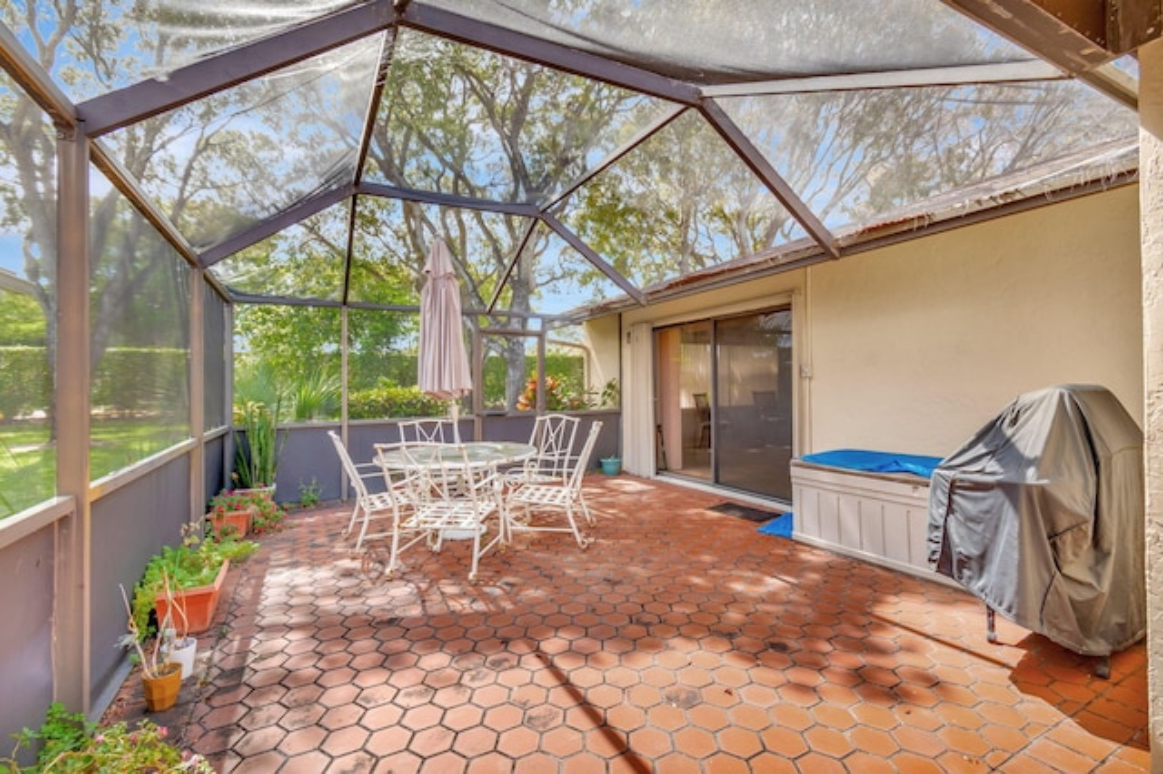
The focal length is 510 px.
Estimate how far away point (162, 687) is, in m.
2.119
